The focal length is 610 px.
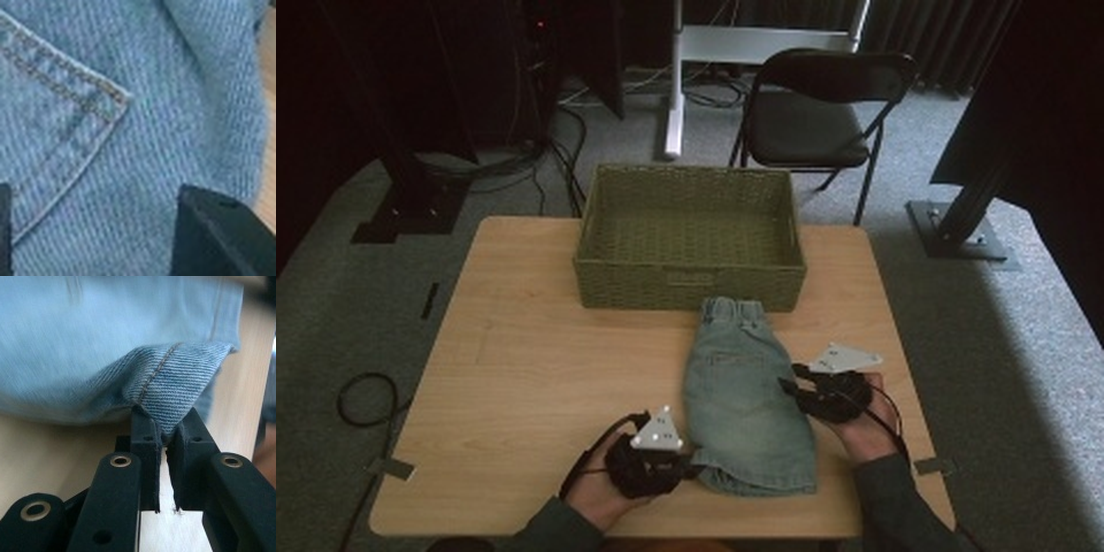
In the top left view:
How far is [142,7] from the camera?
0.16m

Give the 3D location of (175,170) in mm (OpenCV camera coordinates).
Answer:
(8, 8, 144)

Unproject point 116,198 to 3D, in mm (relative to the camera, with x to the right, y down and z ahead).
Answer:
(-5, 14, 141)

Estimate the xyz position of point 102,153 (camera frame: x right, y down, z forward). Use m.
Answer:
(-0.009, 0.004, 0.147)

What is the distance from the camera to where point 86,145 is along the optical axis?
0.486ft

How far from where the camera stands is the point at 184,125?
148 millimetres

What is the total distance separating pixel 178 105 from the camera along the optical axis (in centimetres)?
15.0

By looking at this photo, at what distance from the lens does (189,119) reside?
148mm

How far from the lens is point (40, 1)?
160 mm

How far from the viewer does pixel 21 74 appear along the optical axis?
16.0 cm

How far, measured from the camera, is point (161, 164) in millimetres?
144

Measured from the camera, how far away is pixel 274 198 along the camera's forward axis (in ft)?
0.64
